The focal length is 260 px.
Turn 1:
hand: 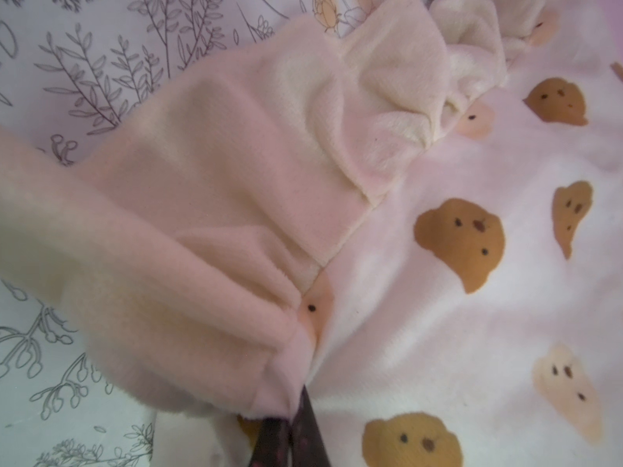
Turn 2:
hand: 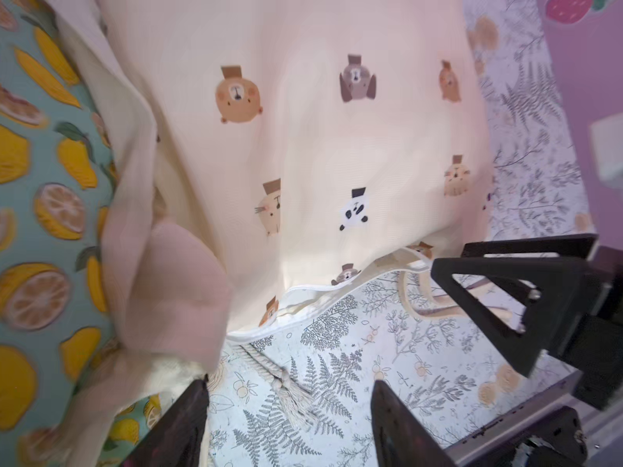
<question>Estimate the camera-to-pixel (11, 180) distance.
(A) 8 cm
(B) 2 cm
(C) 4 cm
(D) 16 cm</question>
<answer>(A)</answer>
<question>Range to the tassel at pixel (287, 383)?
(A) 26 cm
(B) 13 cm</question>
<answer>(A)</answer>
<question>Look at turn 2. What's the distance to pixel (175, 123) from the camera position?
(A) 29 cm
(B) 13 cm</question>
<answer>(B)</answer>
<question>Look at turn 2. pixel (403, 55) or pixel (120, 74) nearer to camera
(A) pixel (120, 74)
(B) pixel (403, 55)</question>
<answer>(A)</answer>
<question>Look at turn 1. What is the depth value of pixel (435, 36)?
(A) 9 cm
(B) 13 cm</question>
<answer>(B)</answer>
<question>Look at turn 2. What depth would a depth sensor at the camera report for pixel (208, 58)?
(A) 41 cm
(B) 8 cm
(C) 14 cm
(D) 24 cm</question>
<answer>(C)</answer>
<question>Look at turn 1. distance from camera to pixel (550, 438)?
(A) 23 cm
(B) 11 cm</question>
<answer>(B)</answer>
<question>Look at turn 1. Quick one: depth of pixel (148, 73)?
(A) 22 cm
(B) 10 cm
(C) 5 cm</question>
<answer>(B)</answer>
